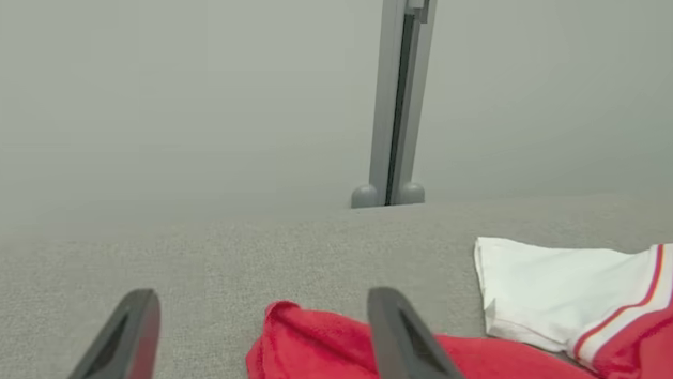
Measured from the camera, the spot at 0,247 is 42.0 cm away.
From the lens, the spot at 610,89 is about 84.0 cm away.
The estimated distance from the spot at 0,247 to the spot at 610,89 is 83.0 cm.
